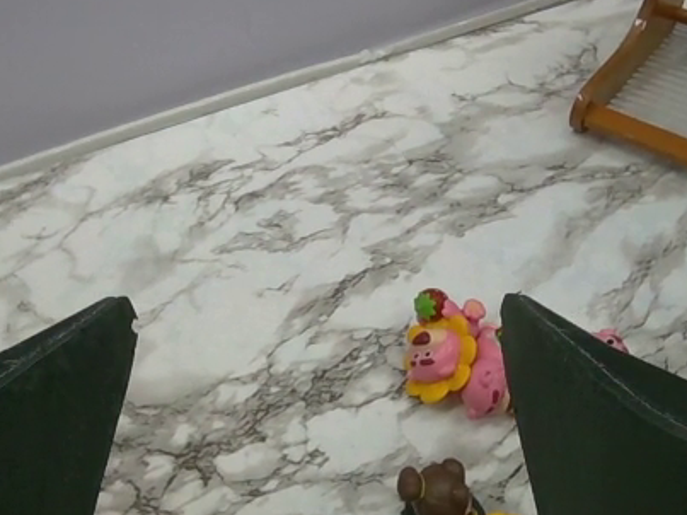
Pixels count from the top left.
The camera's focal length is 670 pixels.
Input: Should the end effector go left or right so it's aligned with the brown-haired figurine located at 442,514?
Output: Right
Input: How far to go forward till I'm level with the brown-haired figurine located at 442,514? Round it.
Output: About 0.02 m
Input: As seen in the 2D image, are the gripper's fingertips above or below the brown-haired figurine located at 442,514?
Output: Above
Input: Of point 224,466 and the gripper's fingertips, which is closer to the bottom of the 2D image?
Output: Point 224,466
